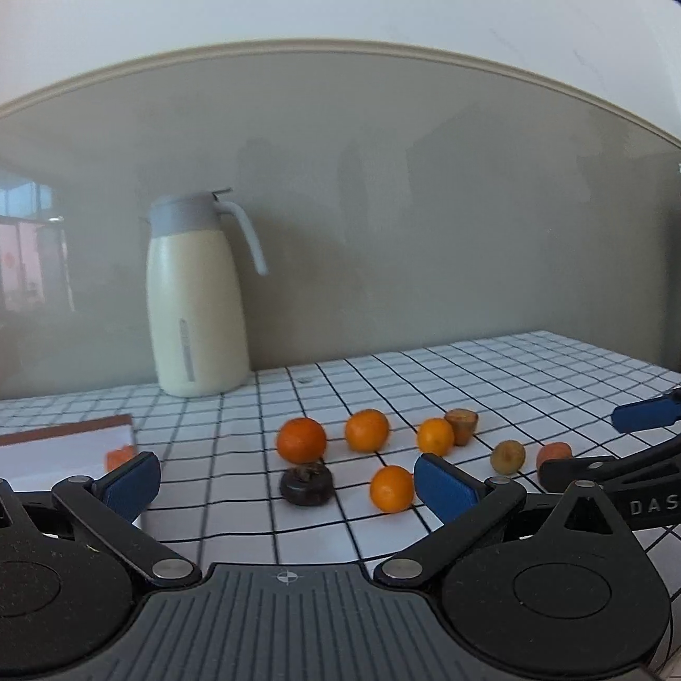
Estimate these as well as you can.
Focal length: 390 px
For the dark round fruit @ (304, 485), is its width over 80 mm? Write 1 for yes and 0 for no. 0
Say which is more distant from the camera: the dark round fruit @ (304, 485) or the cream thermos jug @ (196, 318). the cream thermos jug
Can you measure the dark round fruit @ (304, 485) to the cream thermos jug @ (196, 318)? 29.9 cm
